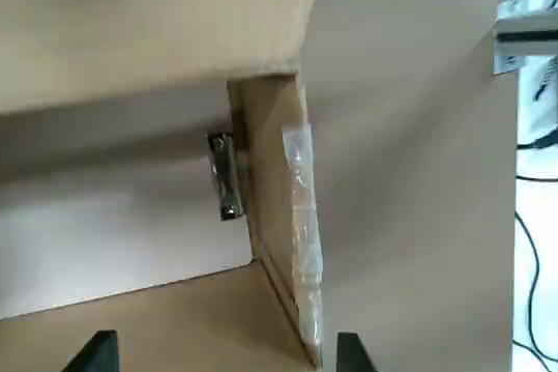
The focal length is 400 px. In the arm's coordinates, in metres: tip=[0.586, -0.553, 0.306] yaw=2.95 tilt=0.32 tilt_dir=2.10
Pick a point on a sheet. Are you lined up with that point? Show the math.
Sheet: pixel (94, 236)
Where the gripper would land: (186, 160)
Gap right in the image: about -0.106 m
Gap up in the image: about -0.079 m
Image right, in the arm's axes = (cos(yaw), sin(yaw)) = (cos(2.95), sin(2.95)) = (-0.982, 0.190)
Image up, in the arm's axes = (-sin(yaw), cos(yaw)) = (-0.190, -0.982)
Move = gap right * image right + gap up * image up = -0.106 * (-0.982, 0.190) + (-0.079) * (-0.190, -0.982) = (0.119, 0.057) m
Goal = tip + move = (0.586, -0.553) + (0.119, 0.057) = (0.705, -0.496) m
Length of the move = sqrt(0.119^2 + 0.057^2) = 0.132 m
Lined up (within 0.02 m)? 0.132 >= 0.02, so no
